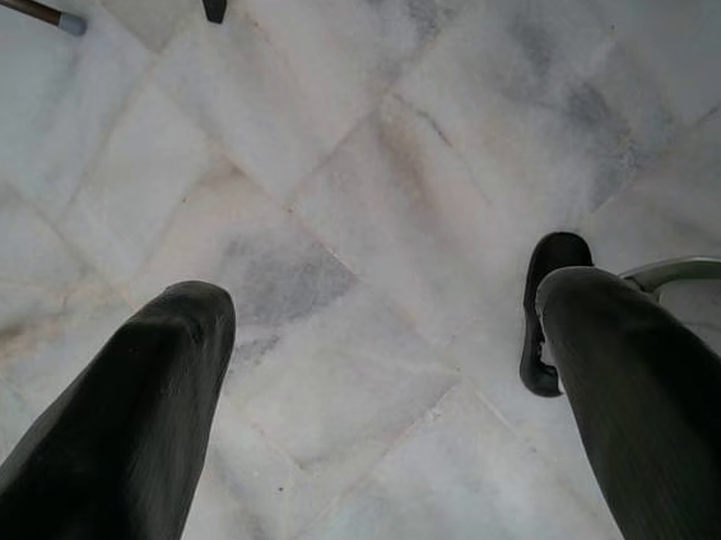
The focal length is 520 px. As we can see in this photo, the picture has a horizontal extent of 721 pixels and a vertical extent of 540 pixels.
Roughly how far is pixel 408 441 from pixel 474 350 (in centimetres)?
14.5

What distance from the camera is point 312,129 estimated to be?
2.117 ft

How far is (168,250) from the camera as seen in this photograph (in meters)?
0.70

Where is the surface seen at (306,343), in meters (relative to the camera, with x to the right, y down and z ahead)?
(-0.069, 0.096, 0.669)

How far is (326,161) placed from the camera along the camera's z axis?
644 millimetres

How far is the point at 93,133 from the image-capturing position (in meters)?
0.71

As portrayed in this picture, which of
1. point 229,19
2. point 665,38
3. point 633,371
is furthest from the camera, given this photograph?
point 229,19

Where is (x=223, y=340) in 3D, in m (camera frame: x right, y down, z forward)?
(-0.026, 0.013, 0.096)

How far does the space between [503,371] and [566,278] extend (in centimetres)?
55.2

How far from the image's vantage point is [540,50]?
1.914 ft

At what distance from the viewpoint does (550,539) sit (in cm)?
62.3

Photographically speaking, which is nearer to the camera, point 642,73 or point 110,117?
point 642,73

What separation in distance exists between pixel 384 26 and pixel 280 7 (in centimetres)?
13.5

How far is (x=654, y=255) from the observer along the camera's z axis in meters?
0.57

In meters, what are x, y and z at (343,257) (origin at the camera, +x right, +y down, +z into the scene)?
(-0.021, -0.014, 0.650)

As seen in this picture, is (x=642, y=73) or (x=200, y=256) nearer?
(x=642, y=73)

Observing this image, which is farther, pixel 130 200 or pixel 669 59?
pixel 130 200

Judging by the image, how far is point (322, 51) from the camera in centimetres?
63.5

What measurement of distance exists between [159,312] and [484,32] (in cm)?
61.3

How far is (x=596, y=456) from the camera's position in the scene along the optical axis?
81 mm

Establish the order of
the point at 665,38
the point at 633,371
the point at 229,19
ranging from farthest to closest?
the point at 229,19
the point at 665,38
the point at 633,371

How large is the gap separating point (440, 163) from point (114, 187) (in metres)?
0.45

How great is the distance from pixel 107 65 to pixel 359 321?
49.1 centimetres
